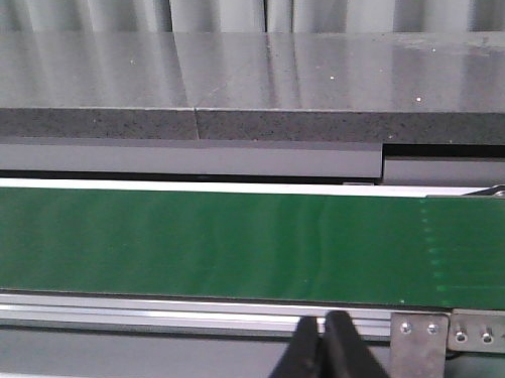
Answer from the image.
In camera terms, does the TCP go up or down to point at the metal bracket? Down.
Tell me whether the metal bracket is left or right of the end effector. Right.
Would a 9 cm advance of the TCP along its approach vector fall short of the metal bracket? Yes.
